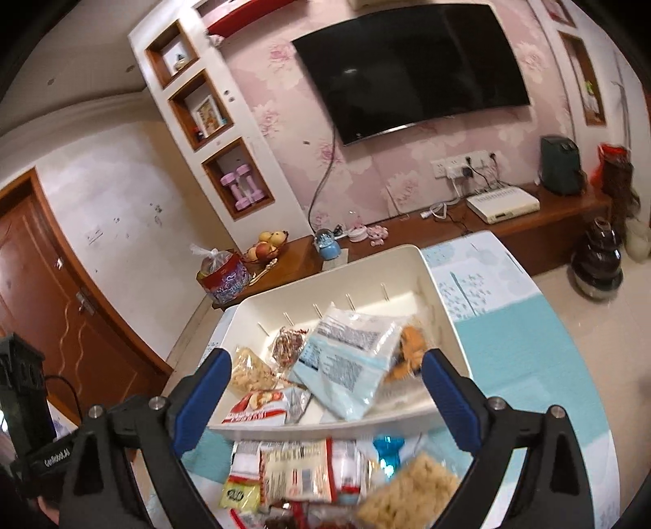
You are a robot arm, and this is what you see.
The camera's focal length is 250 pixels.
The z-distance from the camera to the spot at pixel (349, 257) is 118.7 centimeters.
The z-distance from the camera to the spot at pixel (168, 210) is 207.1 centimeters.
The z-distance from the camera to the spot at pixel (349, 271) is 38.3 centimeters.
The z-distance from the camera to the spot at pixel (307, 403) is 30.3 centimeters.
The z-distance from the camera to the spot at pixel (229, 202) is 128.7 centimeters.
The z-distance from the camera to the spot at pixel (256, 130) is 102.0 centimeters.
A string stretched from the spot at pixel (349, 257) to the spot at pixel (229, 202) would measure 74.4 centimeters.
The segment joining the spot at pixel (168, 210) and the spot at pixel (256, 130) has a length of 163.2 centimeters.
